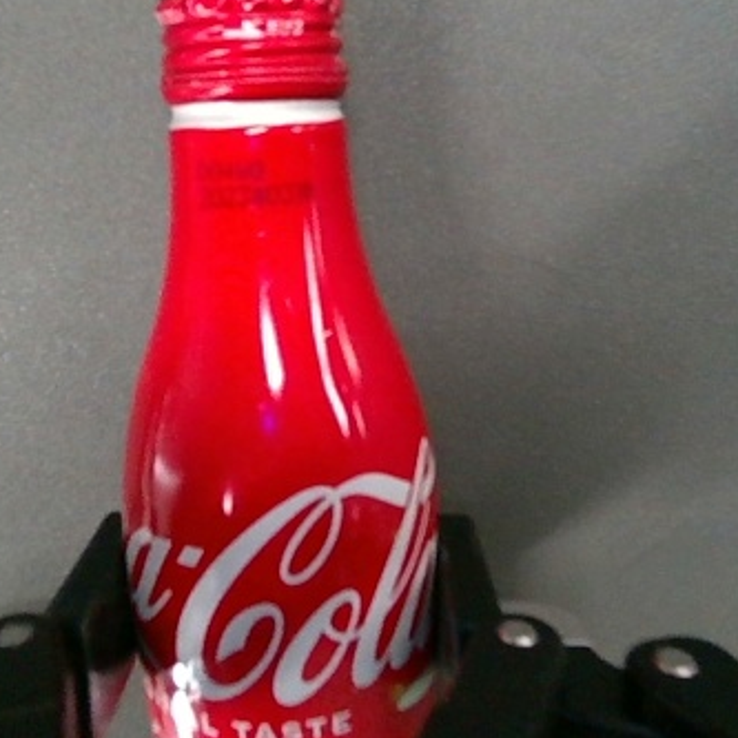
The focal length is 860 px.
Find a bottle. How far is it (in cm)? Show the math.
Position in the image: (280, 462)
Edge pixels: (138, 384), (413, 384)
Apparent span = 413 - 138 = 275 px
True span: about 4.1 cm
Distance = focal length * true span / apparent span = 860 * 4.1 / 275 = 12.8 cm
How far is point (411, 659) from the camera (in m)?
0.13
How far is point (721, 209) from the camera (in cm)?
15.7
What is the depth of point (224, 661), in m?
0.12
